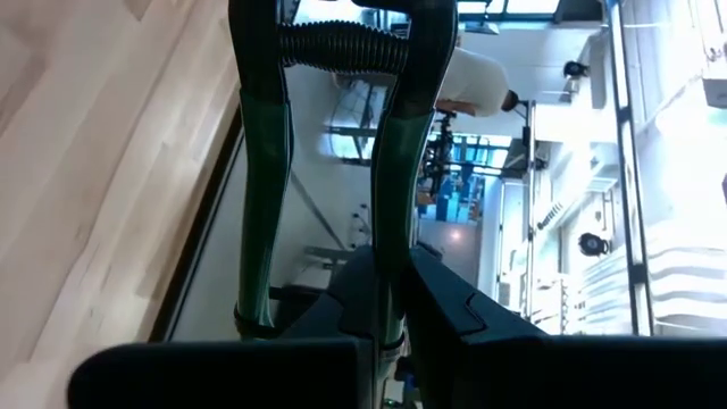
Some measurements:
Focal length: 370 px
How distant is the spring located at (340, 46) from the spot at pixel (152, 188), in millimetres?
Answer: 399 millimetres.
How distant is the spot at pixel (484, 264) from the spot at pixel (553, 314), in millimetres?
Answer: 860 millimetres.
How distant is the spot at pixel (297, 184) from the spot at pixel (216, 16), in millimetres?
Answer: 2397 millimetres.
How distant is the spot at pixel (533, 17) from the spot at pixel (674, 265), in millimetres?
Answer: 3152 millimetres.
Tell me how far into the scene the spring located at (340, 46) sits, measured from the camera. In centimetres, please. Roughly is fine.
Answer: 8 centimetres.
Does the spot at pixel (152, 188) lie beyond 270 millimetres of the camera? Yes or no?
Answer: Yes.
